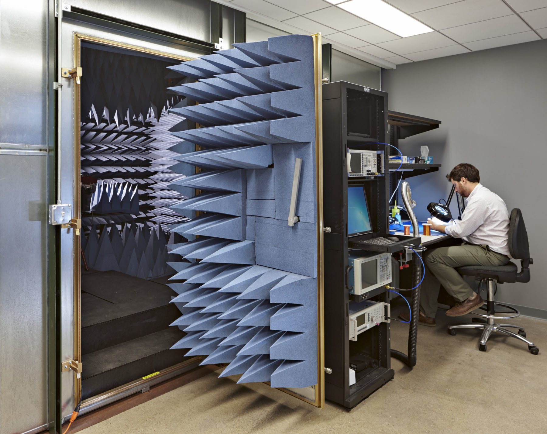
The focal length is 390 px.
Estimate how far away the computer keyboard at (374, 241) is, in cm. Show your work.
Endpoints: (359, 241), (395, 243)
Real size ≈ 23.5 cm
Size in the image = √((395 − 359)² + (243 − 241)²) = 36 px
Distance = focal length × real size ÷ size in the image = 390 × 23.5 ÷ 36 = 254.6 cm
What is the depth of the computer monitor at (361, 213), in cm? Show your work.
Endpoints: (357, 186), (360, 233)
Real size ≈ 32.9 cm
Size in the image = √((360 − 357)² + (233 − 186)²) = 47 px
Distance = focal length × real size ÷ size in the image = 390 × 32.9 ÷ 47 = 273.0 cm
